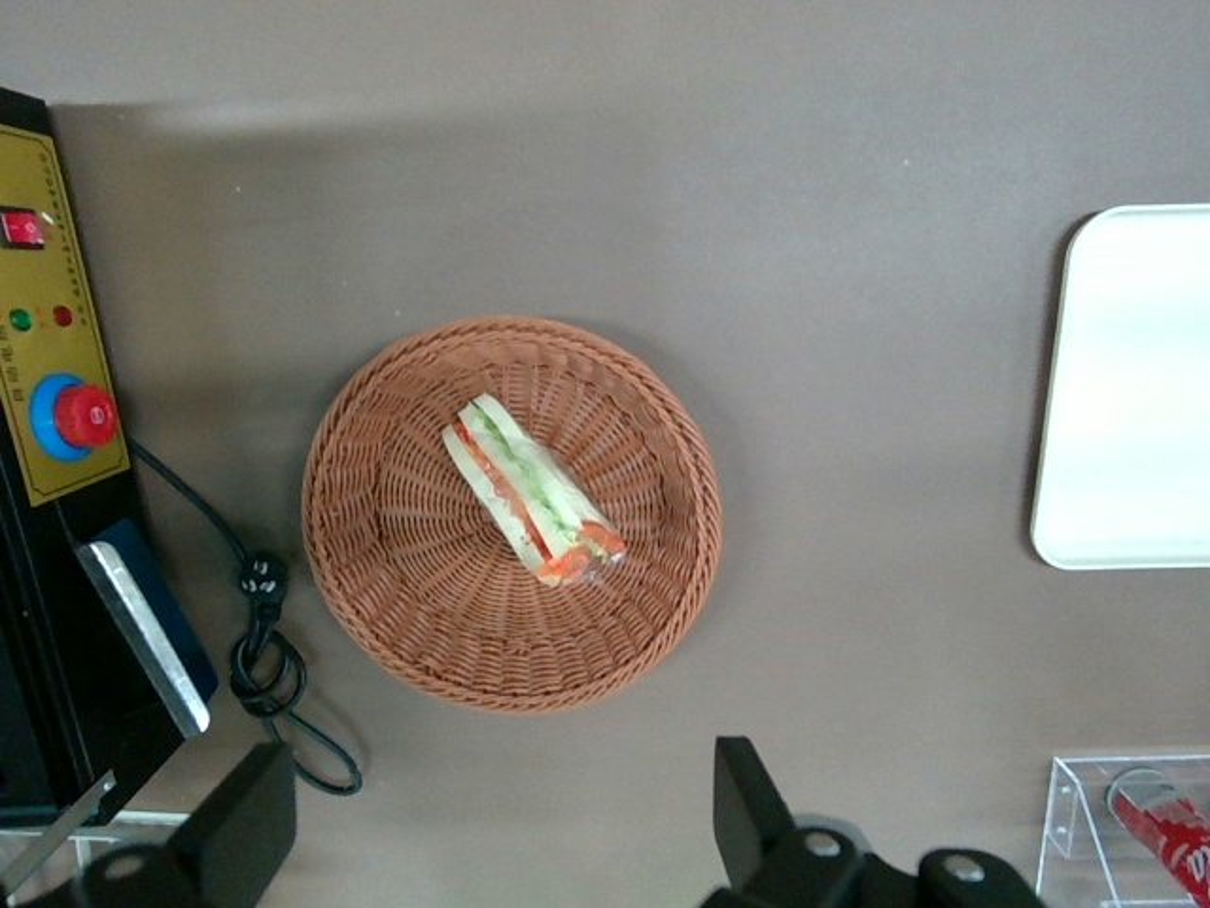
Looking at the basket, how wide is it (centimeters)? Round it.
30
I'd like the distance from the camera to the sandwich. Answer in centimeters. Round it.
49
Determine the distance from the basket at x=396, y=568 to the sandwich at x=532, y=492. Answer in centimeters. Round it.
14
